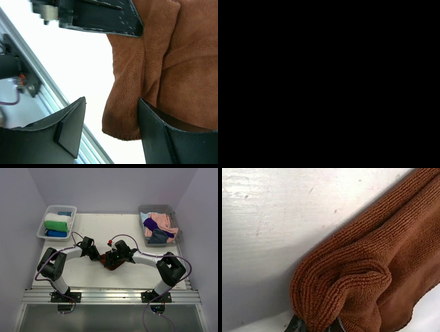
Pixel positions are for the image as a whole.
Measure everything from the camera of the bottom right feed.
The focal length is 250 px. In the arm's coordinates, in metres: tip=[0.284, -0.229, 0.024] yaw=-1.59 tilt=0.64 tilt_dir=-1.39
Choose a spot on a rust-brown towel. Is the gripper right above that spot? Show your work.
Rust-brown towel: at (411, 243)
Going straight down, the gripper lands at: (308, 297)
Offset right in the image ≈ 0.076 m
Offset up in the image ≈ 0.019 m
Image right, in the arm's axes = (cos(yaw), sin(yaw)) = (cos(-1.59), sin(-1.59)) = (-0.019, -1.000)
Image up, in the arm's axes = (-sin(yaw), cos(yaw)) = (1.000, -0.019)
Move = offset right × image right + offset up × image up = 0.076 × (-0.019, -1.000) + 0.019 × (1.000, -0.019) = (0.018, -0.076) m
Target = tip + move = (0.284, -0.229) + (0.018, -0.076) = (0.302, -0.305) m
Length of the move = √(0.018² + (-0.076)²) = 0.078 m
Lined up (within 0.02 m)? 0.078 ≥ 0.02, so no
